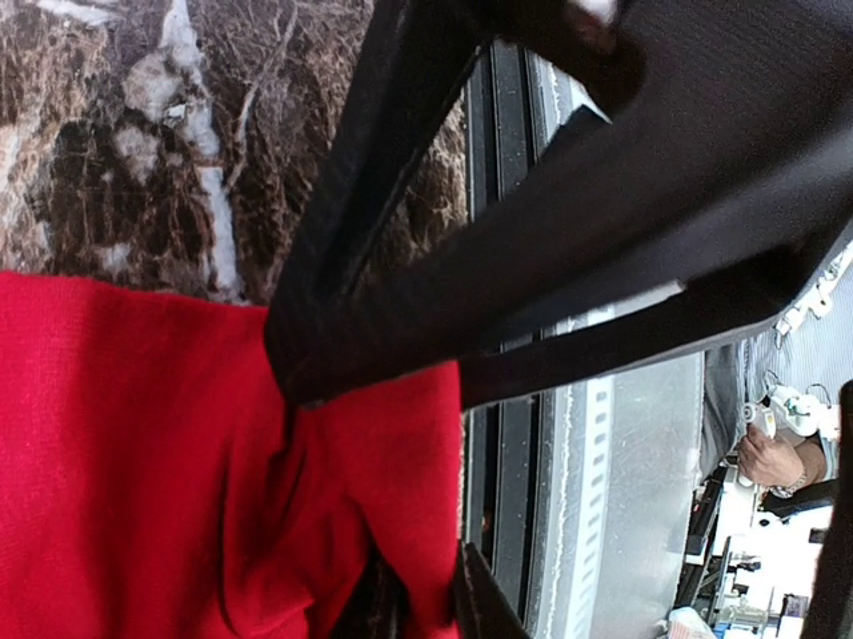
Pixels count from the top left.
Before approaching the red cloth @ <164, 515>, the arm must first move 5 centimetres left and 3 centimetres up.
